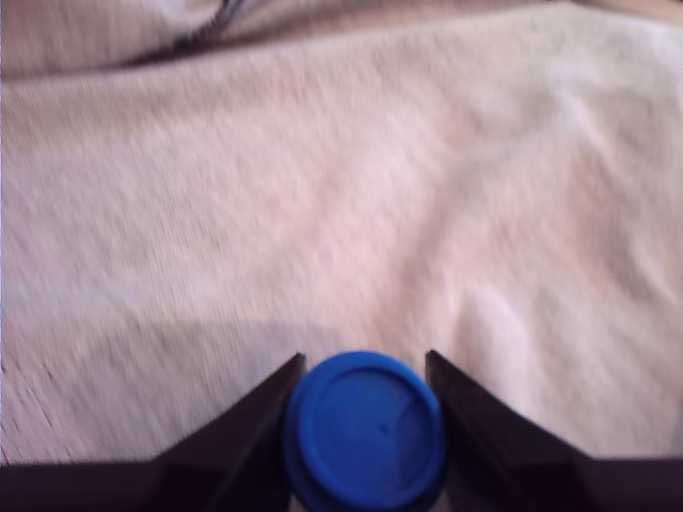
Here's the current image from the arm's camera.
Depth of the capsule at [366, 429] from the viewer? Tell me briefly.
Looks like 97 millimeters.
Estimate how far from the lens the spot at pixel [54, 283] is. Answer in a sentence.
The camera is 159 millimeters from the spot at pixel [54, 283].
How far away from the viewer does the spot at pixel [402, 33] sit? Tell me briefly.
About 245 millimeters from the camera.
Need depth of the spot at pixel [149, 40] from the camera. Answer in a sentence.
It's 208 millimeters away.
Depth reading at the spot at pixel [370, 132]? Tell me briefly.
Roughly 214 millimeters.
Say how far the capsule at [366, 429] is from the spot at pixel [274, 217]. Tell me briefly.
107 millimeters
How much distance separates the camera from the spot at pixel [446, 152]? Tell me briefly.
Estimated at 211 millimeters.
